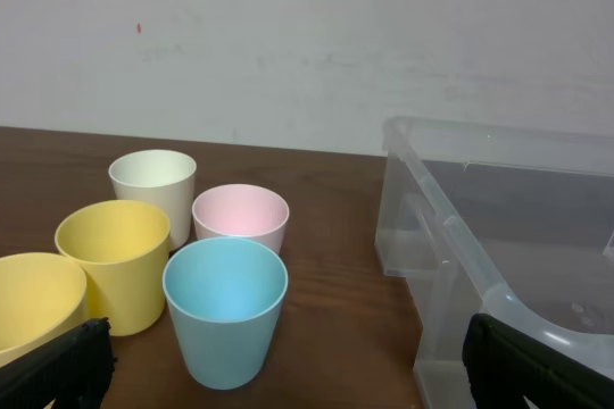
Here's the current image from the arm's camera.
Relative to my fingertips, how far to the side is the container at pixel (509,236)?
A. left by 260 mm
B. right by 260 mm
B
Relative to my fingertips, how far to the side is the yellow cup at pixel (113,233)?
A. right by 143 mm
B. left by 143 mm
B
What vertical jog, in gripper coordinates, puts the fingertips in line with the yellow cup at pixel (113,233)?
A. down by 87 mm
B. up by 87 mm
A
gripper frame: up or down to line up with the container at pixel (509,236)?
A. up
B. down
B
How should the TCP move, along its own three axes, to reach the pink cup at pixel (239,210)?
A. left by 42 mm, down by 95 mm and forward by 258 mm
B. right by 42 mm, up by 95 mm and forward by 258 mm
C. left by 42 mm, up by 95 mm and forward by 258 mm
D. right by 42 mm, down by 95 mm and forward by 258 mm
A
